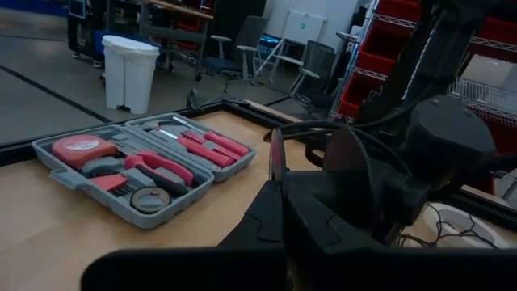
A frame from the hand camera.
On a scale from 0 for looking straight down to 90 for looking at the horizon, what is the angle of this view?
66 deg
